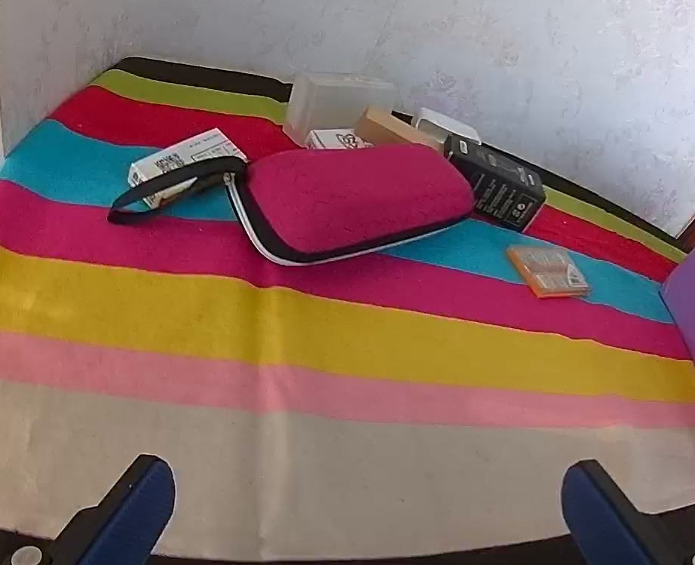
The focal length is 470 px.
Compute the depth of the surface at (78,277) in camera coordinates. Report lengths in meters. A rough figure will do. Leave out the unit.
0.19

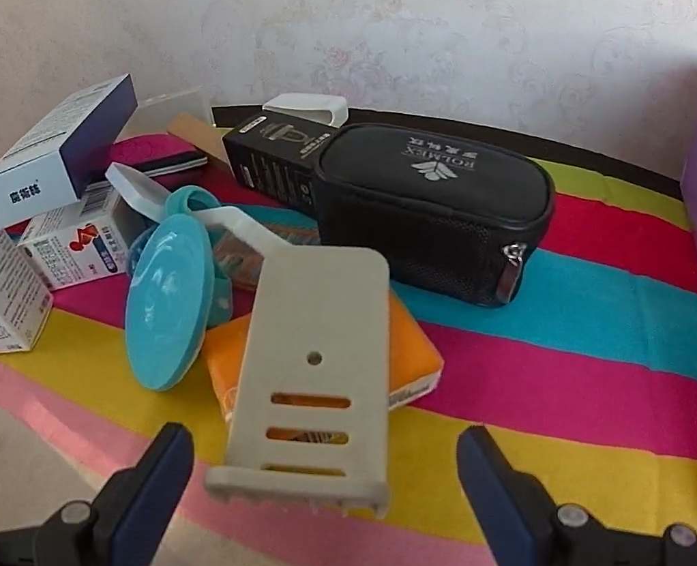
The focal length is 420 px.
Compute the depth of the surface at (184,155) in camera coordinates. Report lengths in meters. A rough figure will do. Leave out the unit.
0.22

